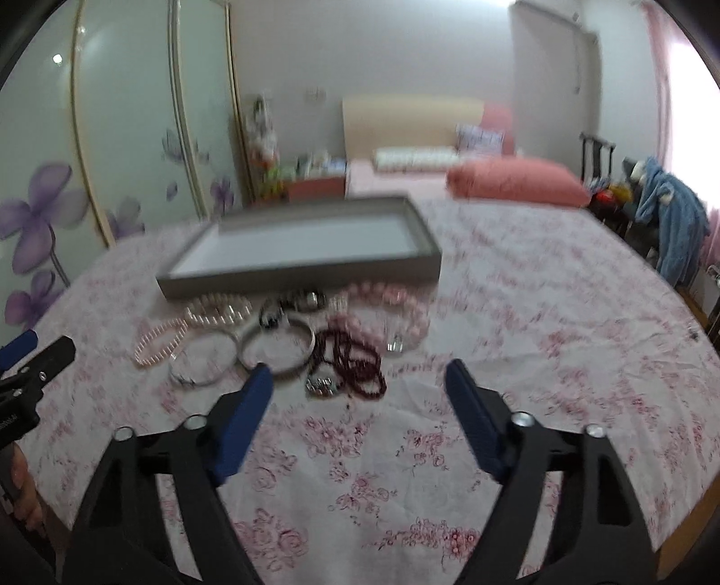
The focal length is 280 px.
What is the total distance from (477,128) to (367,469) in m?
2.476

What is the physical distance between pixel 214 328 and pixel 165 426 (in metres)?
0.111

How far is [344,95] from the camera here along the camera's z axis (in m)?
1.833

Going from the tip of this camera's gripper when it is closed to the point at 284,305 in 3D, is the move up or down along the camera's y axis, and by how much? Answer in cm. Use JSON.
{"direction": "up", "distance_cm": 2.4}

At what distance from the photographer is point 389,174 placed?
1773mm

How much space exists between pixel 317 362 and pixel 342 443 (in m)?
0.070

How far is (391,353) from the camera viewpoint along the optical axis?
0.684ft

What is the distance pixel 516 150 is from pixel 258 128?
2235mm

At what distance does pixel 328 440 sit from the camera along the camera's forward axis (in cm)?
15.3

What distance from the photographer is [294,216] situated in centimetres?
43.0

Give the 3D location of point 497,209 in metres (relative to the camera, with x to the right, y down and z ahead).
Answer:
(0.250, -0.149, 0.443)

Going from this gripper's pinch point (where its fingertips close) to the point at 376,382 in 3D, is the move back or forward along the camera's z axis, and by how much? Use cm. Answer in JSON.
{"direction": "forward", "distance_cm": 5.8}

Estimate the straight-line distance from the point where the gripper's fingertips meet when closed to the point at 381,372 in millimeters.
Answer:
70

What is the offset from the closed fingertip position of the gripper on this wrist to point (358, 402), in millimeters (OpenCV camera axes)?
(-2, 37, 46)

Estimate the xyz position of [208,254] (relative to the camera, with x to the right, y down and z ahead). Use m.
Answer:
(-0.226, -0.057, 0.371)

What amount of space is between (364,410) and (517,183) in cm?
126.6

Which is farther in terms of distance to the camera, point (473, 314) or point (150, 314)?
point (150, 314)

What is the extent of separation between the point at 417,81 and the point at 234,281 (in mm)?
2340

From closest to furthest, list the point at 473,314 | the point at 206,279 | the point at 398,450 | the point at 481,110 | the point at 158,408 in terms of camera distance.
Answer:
the point at 398,450
the point at 158,408
the point at 473,314
the point at 206,279
the point at 481,110

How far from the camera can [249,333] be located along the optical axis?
0.230m

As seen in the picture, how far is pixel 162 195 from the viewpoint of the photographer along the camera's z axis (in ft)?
3.678

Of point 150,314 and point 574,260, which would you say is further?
point 574,260

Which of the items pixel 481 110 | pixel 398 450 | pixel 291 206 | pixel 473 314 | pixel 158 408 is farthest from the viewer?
pixel 481 110

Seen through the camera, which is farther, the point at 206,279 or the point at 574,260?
the point at 574,260

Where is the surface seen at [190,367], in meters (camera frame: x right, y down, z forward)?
(-0.147, 0.065, 0.203)

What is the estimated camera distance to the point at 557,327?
208 millimetres

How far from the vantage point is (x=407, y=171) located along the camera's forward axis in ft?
5.742
